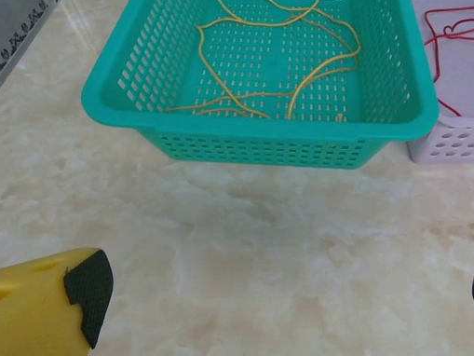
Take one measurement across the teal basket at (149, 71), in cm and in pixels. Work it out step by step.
True span ≈ 26.2 cm
Edges: (114, 29), (422, 45)
Span in the image = √((422 - 114)² + (45 - 29)²) = 308 px
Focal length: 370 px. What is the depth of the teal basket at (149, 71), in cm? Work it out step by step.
Depth = focal length × true span / span in the image = 370 × 26.2 / 308 = 31.5 cm
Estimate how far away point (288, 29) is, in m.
0.476
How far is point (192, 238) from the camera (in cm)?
31.1
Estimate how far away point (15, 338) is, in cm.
6.4
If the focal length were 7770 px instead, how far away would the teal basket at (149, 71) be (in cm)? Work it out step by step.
Depth = focal length × true span / span in the image = 7770 × 26.2 / 308 = 661.0 cm
